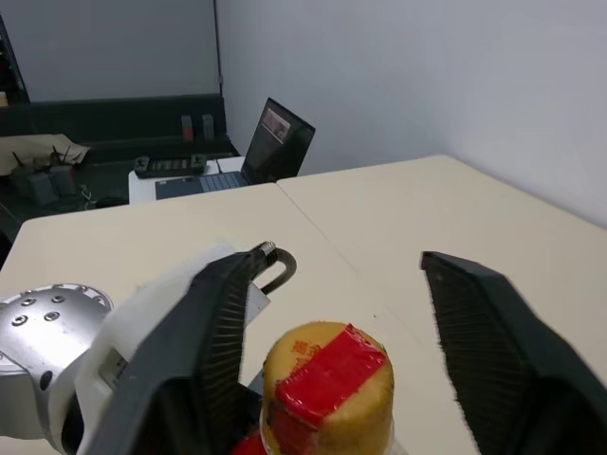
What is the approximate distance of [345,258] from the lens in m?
0.482

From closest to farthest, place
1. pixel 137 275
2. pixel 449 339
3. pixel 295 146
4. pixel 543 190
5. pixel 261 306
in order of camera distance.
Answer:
pixel 449 339 < pixel 261 306 < pixel 137 275 < pixel 543 190 < pixel 295 146

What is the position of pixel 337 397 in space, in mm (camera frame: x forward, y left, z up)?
(77, -8, -35)

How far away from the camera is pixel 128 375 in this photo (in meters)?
0.062

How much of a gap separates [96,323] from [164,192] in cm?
78.1

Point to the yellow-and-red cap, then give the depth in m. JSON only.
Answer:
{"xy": [328, 385], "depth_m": 0.079}

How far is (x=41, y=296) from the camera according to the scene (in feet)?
0.609

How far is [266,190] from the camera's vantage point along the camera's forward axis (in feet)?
2.127

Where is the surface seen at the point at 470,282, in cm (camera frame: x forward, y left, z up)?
(7.7, -3.6, -1.1)

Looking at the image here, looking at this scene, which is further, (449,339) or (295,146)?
(295,146)

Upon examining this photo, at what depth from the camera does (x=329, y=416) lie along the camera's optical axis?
0.075 m

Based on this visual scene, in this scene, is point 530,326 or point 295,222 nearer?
point 530,326

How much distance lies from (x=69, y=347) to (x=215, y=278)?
4.85 inches

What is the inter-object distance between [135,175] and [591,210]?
981mm

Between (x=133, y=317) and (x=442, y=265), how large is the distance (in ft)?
0.278

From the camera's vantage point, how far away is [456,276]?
8.3 cm

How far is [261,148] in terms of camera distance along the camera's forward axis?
38.38 inches

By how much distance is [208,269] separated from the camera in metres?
0.086
